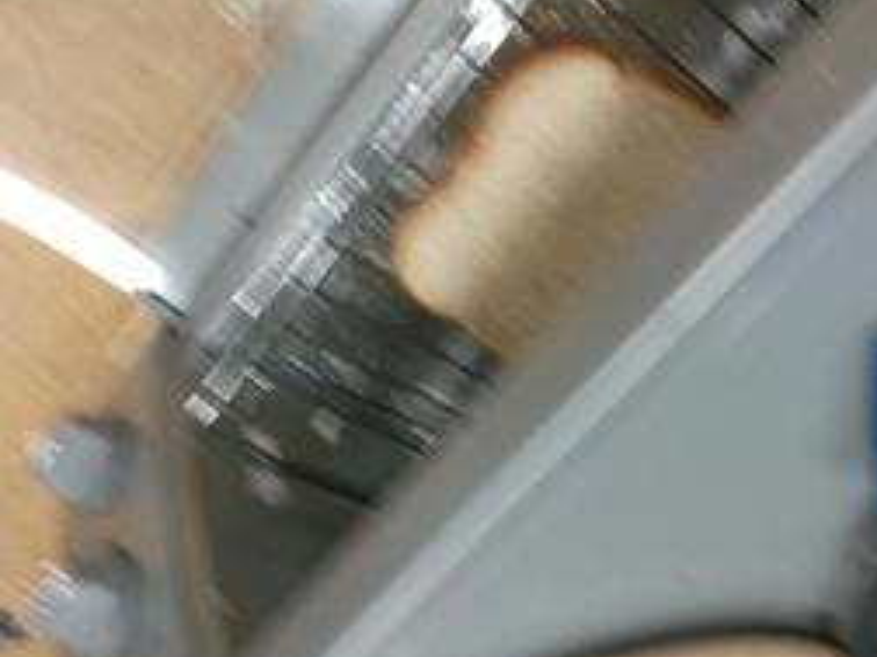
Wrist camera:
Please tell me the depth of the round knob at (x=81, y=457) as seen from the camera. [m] 0.386
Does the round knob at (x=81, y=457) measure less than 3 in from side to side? yes
